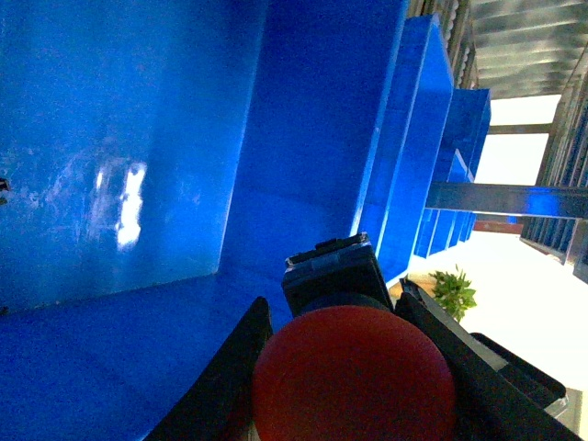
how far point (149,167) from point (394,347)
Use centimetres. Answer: Approx. 30.8 centimetres
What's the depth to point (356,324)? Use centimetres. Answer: Approx. 6.9 centimetres
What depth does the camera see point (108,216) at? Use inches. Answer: Approx. 11.9 inches
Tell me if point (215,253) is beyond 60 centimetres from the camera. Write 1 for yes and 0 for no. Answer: 0
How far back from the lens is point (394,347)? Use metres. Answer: Approx. 0.067 metres
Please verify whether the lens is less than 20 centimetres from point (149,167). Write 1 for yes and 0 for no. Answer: 0
